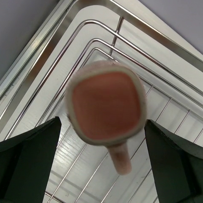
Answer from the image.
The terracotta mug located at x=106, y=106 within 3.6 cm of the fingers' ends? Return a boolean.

false

